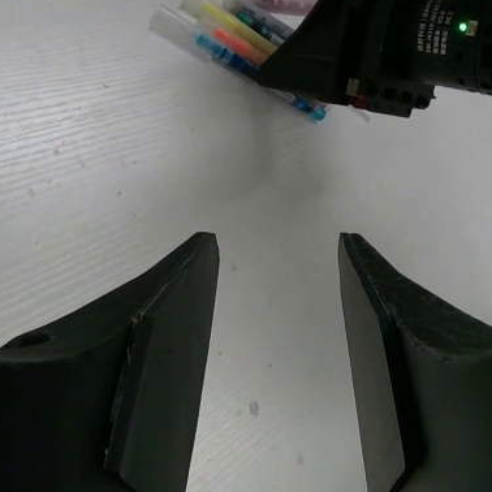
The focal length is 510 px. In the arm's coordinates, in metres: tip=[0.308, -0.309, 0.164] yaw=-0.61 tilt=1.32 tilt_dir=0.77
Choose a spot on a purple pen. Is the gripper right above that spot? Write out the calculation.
Purple pen: pixel (273, 3)
Spot straight below the gripper: (109, 303)
Offset right in the image ≈ 0.089 m
Offset up in the image ≈ 0.228 m
Image right, in the arm's axes = (cos(yaw), sin(yaw)) = (cos(-0.61), sin(-0.61)) = (0.820, -0.573)
Image up, in the arm's axes = (-sin(yaw), cos(yaw)) = (0.573, 0.820)
Move = offset right · image right + offset up · image up = 0.089 · (0.820, -0.573) + 0.228 · (0.573, 0.820) = (0.204, 0.136) m
New position = tip + move = (0.308, -0.309) + (0.204, 0.136) = (0.512, -0.173) m
Distance to move = √(0.204² + 0.136²) = 0.245 m
Lined up (within 0.02 m)? 0.245 ≥ 0.02, so no
